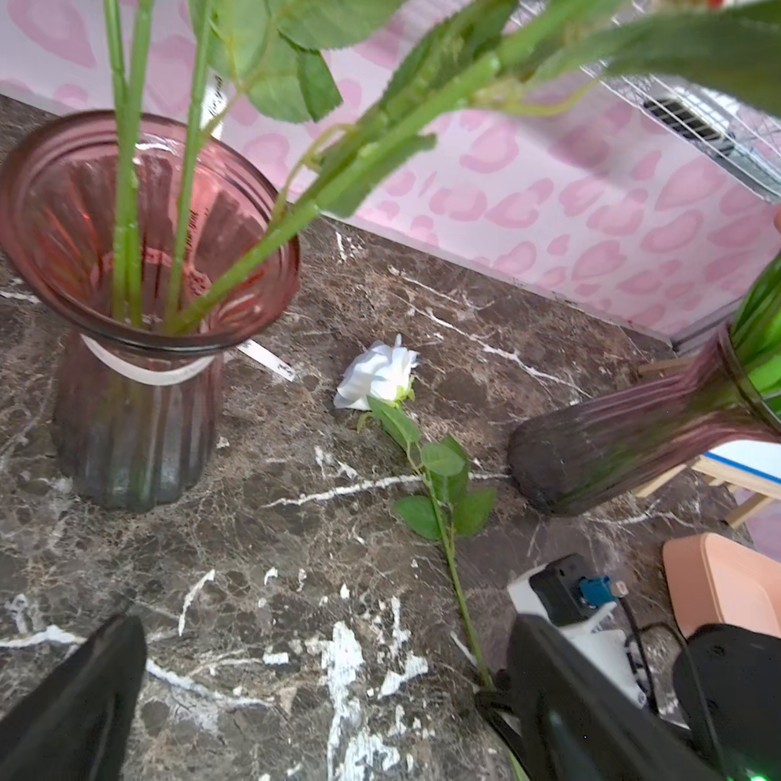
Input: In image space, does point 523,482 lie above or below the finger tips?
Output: above
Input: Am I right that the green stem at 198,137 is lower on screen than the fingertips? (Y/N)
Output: N
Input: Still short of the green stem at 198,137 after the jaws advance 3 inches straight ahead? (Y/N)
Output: Y
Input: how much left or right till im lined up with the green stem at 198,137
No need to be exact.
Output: left by 2 inches
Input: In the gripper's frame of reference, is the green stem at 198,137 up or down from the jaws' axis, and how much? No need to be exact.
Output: up by 4 inches
